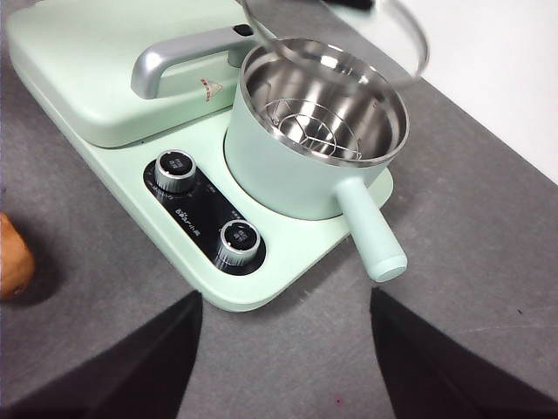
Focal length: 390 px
required lateral move for the lid seen at [74, 48]: left
the orange-brown potato distance along gripper axis: 15 cm
sideways alignment to the orange-brown potato: left by 19 cm
